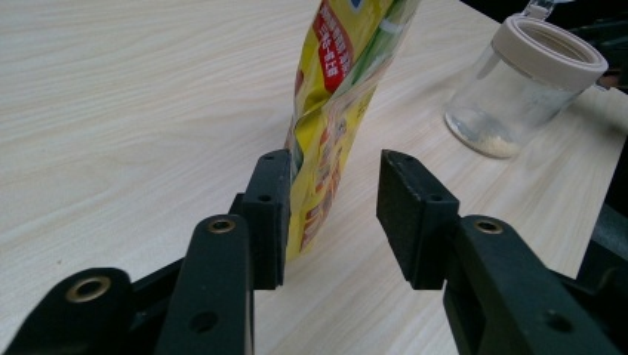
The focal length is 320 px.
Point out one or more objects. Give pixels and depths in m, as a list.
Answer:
- jar (519, 89): 0.243 m

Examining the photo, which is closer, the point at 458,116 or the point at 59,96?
the point at 59,96

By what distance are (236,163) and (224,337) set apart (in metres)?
0.174

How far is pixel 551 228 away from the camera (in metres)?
0.249

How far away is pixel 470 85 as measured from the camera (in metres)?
0.275

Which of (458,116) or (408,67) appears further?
(408,67)

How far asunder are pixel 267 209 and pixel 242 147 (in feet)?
0.508

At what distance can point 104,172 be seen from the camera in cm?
18.5

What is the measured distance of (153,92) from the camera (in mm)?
236

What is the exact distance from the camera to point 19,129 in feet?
0.622

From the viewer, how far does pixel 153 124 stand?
21.7 centimetres

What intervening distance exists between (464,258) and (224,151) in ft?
0.583

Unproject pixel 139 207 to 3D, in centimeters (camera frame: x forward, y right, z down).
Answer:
(17.7, -9.6, 1.7)

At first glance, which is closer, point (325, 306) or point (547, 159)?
point (325, 306)

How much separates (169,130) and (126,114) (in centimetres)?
3.1

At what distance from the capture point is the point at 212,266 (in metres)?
0.060

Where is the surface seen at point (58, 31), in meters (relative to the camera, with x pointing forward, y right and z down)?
(0.253, -0.202, -0.116)

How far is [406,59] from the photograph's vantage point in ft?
1.218
